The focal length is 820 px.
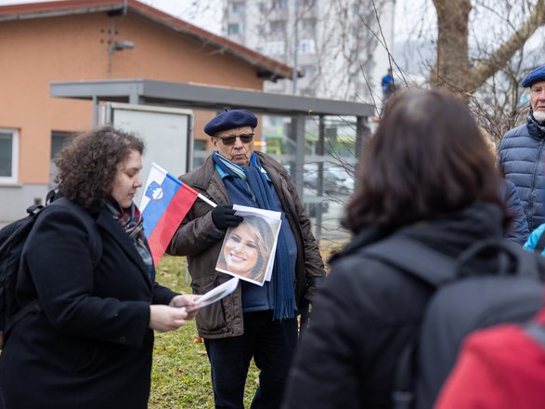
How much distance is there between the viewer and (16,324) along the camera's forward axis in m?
3.17

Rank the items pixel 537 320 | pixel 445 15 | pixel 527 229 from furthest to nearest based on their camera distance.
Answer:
pixel 445 15, pixel 527 229, pixel 537 320

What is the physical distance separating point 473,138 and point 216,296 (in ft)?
5.92

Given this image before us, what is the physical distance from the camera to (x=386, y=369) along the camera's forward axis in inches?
70.4

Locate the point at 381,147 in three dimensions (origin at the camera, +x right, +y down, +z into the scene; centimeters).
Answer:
(25, -13, 189)

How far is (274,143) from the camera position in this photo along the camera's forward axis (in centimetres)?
2050

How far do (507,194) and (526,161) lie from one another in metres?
0.65

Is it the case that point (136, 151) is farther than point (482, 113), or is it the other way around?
point (482, 113)

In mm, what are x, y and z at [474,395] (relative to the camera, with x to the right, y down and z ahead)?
(351, 331, 1422)

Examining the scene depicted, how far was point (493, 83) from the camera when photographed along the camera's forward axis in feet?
30.9

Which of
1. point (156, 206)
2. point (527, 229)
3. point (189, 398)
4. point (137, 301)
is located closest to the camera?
point (137, 301)

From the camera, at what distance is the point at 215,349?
449cm

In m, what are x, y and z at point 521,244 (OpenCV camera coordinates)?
(1.19, 0.19, 3.92)

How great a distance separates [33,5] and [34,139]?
11.0ft

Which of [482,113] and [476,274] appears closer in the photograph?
[476,274]

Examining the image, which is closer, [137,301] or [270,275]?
[137,301]

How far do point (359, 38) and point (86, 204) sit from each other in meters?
17.1

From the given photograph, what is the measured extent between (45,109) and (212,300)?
60.3 ft

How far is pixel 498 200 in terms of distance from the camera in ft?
6.22

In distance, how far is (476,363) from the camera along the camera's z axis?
142 centimetres

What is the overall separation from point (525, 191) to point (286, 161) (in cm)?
1065

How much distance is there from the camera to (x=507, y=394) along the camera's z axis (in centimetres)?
138

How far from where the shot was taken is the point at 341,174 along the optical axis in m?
19.0
